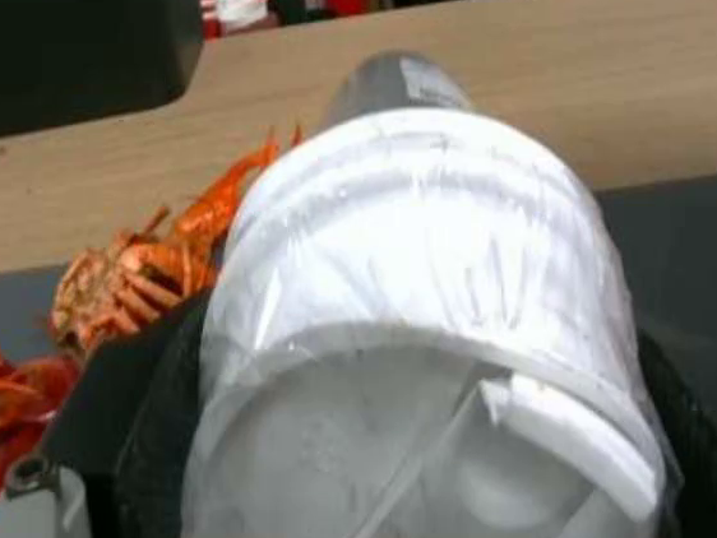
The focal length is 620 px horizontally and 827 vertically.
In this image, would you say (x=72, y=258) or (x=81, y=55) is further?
(x=81, y=55)

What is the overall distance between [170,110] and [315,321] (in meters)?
0.332

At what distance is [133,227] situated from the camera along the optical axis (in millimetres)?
290

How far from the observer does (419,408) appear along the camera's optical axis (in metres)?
0.085

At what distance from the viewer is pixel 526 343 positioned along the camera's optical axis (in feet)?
0.272

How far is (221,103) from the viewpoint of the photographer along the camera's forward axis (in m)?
0.382

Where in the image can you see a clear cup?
(431,399)

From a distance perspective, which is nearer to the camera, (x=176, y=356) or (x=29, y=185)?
(x=176, y=356)

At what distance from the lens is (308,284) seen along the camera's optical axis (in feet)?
0.294

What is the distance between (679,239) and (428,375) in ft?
0.595

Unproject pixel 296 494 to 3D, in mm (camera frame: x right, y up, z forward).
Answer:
(-9, -25, 92)

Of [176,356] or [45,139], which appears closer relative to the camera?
[176,356]

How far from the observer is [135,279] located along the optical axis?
20.4 centimetres

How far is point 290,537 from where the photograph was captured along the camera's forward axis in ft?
0.306

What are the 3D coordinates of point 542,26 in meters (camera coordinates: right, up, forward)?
(0.118, 0.116, 0.401)

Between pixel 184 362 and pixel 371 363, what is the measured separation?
38 mm

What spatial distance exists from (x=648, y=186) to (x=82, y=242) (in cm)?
25.0

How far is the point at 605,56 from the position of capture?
1.167 ft
